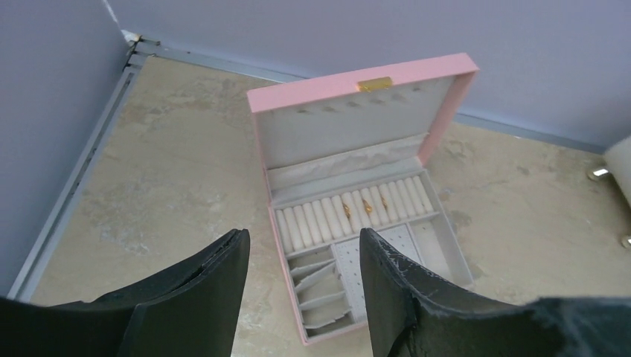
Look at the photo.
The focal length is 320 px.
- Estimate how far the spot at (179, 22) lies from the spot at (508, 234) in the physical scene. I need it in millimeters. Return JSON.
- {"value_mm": 651}
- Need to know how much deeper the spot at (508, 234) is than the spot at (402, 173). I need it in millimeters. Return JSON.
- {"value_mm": 78}
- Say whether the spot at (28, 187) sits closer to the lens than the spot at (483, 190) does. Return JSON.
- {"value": true}
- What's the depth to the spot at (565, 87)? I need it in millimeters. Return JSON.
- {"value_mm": 505}
